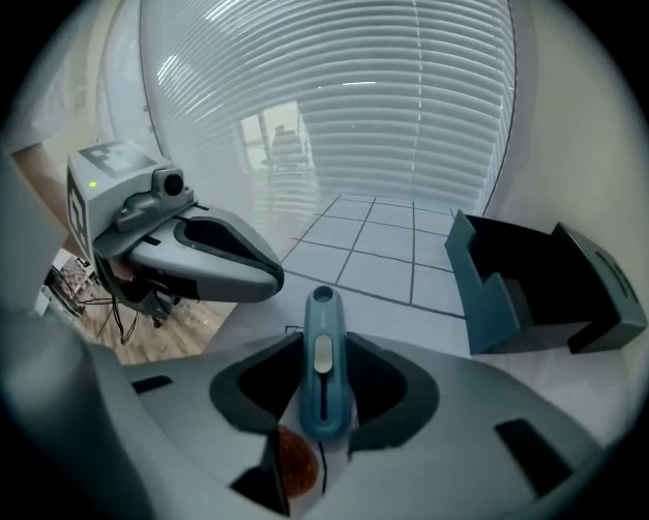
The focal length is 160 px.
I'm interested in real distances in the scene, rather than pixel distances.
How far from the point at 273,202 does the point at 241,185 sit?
0.417ft

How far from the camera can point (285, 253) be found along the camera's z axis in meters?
0.185

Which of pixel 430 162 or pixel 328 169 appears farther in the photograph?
pixel 328 169

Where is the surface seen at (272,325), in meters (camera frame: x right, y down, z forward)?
(-0.042, 0.054, 0.120)

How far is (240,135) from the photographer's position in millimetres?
311

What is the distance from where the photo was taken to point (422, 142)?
0.683 feet

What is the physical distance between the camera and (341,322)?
0.353 ft

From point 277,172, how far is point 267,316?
1.193 ft

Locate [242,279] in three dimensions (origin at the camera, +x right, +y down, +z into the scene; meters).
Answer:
(-0.051, 0.012, 0.091)

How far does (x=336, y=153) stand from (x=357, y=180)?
2.76 inches

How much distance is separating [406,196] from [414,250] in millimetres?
186

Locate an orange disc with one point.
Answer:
(297,461)

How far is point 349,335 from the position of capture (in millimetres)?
96

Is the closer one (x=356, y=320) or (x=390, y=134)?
(x=356, y=320)

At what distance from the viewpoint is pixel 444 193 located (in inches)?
9.76

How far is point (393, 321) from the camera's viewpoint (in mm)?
109

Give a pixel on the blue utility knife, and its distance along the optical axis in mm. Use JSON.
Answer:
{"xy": [322, 357], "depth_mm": 91}

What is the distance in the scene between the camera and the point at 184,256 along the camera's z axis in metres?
0.081

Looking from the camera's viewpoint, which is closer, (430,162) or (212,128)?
(430,162)
